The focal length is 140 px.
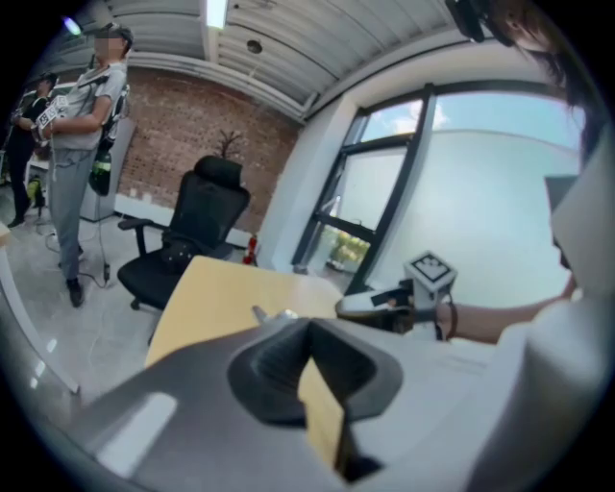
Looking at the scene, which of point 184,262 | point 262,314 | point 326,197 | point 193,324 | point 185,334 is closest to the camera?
point 185,334

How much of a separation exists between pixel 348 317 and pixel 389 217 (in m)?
0.880

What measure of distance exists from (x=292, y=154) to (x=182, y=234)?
223.4 cm

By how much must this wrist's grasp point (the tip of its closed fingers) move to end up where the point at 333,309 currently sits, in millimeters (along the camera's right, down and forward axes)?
(85, 184, 400)

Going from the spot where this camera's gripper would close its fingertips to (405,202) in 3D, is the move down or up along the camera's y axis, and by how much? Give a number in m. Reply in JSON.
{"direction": "up", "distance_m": 0.356}

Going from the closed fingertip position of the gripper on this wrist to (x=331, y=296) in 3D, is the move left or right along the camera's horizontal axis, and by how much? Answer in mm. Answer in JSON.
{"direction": "right", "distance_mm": 89}

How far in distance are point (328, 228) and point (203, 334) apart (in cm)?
164.2

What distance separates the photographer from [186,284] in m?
0.319

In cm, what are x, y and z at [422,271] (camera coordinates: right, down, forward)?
(16.9, 3.8, 18.2)

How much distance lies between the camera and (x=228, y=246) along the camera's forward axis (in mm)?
754

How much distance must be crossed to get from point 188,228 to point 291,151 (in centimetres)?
229.9

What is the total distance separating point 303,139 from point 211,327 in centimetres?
263.0

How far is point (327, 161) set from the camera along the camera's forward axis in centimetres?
155.6

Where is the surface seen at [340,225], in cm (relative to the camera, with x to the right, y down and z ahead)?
(30.2, -19.8, 134.8)

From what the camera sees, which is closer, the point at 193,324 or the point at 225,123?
the point at 193,324

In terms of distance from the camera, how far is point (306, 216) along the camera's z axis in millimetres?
1680

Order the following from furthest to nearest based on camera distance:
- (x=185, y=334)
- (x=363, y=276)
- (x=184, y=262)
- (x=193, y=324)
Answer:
(x=363, y=276), (x=184, y=262), (x=193, y=324), (x=185, y=334)

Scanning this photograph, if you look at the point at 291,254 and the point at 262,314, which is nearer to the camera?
the point at 262,314

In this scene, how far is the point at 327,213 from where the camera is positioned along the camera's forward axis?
169.4 cm

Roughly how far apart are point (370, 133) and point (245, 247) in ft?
8.694

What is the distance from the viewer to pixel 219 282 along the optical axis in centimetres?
40.0

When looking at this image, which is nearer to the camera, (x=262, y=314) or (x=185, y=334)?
(x=185, y=334)

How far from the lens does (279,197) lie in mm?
2166

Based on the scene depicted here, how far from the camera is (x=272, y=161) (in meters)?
2.308

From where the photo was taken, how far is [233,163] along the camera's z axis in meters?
0.850

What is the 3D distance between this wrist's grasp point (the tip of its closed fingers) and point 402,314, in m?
0.155

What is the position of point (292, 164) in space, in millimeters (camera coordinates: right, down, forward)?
(-253, -1272, 2083)
